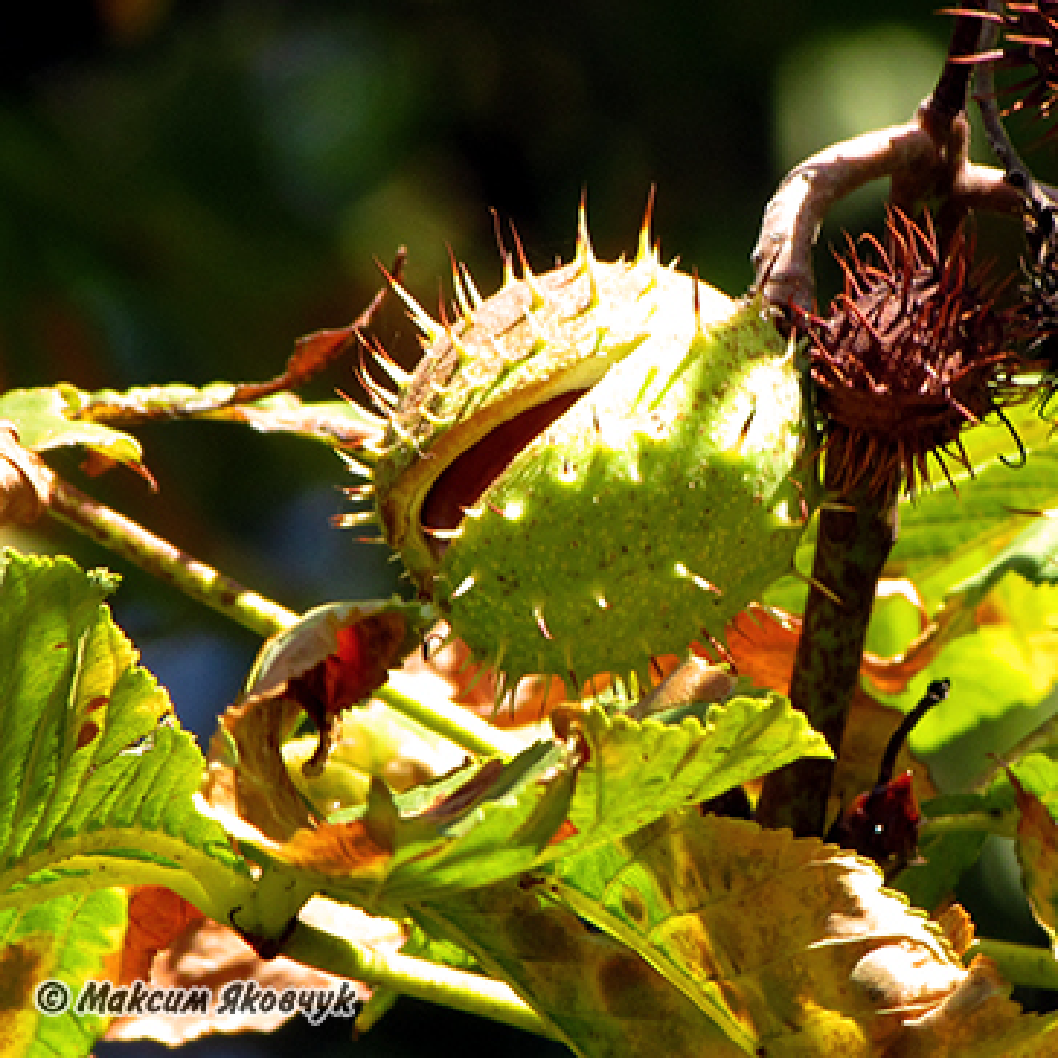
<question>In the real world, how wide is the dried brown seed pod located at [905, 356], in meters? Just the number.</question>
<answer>0.023</answer>
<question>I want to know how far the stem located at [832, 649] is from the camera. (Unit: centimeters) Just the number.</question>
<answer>31.6</answer>
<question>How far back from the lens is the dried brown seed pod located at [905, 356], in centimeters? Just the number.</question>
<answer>29.3</answer>
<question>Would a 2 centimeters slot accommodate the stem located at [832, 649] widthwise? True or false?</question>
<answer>true</answer>
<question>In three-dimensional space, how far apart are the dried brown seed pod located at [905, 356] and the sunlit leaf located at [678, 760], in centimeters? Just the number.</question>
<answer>5.2</answer>
